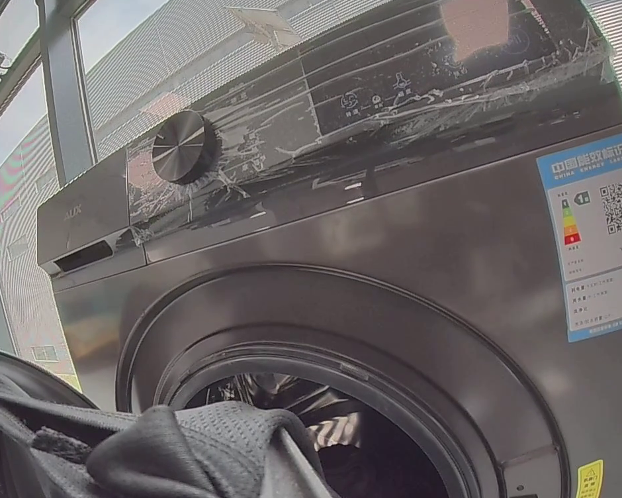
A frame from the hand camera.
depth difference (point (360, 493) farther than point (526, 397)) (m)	0.181
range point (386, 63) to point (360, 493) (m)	0.460
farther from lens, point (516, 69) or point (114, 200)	point (114, 200)
